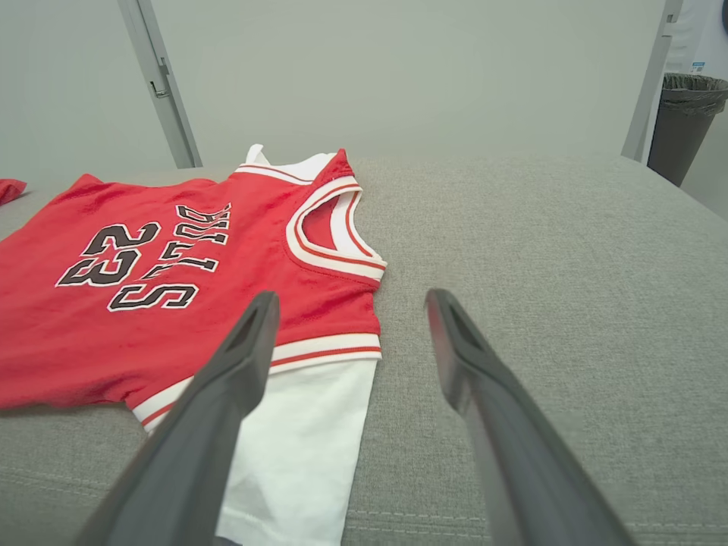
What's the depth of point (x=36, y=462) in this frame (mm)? 224
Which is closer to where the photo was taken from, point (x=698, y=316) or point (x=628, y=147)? point (x=698, y=316)
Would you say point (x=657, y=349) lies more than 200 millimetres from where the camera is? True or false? True
